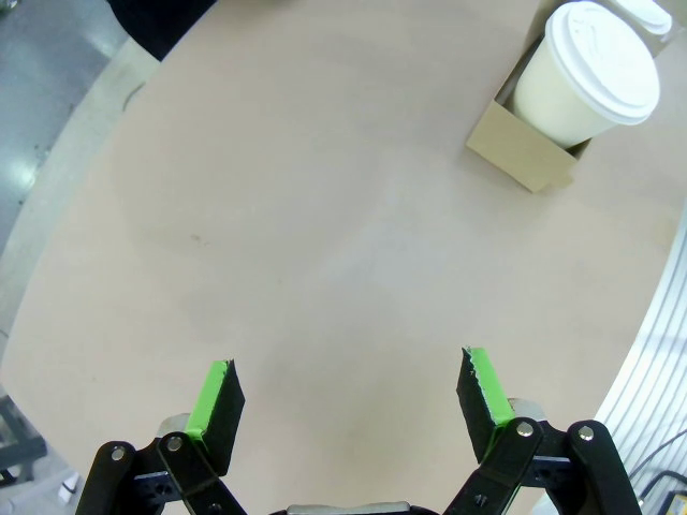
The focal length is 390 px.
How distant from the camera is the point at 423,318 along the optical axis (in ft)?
1.107

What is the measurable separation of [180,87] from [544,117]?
360 millimetres

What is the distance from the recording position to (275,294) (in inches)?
13.59

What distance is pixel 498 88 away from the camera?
356 mm

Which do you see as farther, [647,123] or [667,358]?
[667,358]

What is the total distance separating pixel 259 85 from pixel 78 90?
155.1 centimetres

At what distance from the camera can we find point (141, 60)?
132.3 centimetres

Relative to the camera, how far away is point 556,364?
327mm

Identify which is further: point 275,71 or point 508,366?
point 275,71

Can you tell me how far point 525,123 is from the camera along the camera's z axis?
0.255 m

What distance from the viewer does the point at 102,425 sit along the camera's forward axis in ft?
1.111

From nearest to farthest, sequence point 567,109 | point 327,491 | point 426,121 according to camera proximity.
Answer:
point 567,109 < point 327,491 < point 426,121

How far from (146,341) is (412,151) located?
12.49 inches

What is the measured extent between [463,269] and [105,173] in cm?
38.5

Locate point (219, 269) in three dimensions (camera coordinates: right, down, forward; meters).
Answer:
(-0.115, 0.006, 0.350)

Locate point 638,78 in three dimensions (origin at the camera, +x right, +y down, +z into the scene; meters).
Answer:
(0.183, -0.115, 0.172)

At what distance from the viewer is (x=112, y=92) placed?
1.306 meters

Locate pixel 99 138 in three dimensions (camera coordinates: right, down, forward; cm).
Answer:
(-96.5, -49.2, 127.7)

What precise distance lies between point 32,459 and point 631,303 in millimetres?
2038

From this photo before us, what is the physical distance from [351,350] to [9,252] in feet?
5.649

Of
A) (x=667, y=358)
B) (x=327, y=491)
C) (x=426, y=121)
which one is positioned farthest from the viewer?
(x=667, y=358)

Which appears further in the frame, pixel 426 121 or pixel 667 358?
pixel 667 358

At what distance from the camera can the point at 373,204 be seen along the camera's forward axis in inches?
13.76
